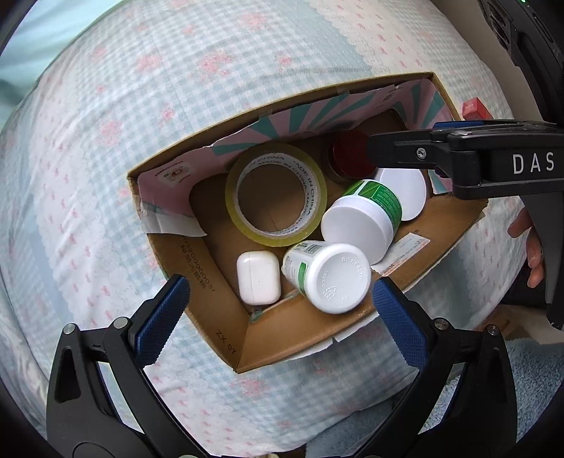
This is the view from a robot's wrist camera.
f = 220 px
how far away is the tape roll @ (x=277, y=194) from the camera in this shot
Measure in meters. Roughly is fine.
That's 0.23 meters.
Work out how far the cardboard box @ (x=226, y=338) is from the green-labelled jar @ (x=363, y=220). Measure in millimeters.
They're about 147 millimeters apart.
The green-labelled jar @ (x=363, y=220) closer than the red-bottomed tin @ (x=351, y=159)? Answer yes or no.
Yes.
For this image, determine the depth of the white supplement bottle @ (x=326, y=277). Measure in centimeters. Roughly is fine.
The white supplement bottle @ (x=326, y=277) sits about 13 centimeters away.
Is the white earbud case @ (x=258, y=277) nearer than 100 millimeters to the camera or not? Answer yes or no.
No.
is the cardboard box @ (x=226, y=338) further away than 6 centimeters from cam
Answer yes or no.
Yes.
